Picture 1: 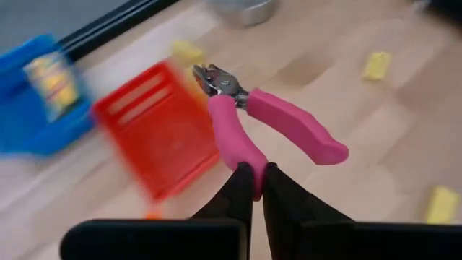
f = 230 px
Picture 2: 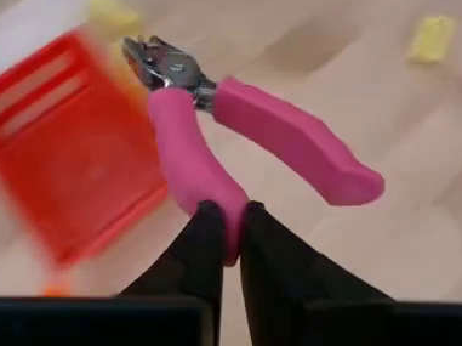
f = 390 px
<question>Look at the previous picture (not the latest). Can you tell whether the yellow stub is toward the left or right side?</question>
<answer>right</answer>
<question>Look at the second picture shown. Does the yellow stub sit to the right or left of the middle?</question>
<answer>right</answer>
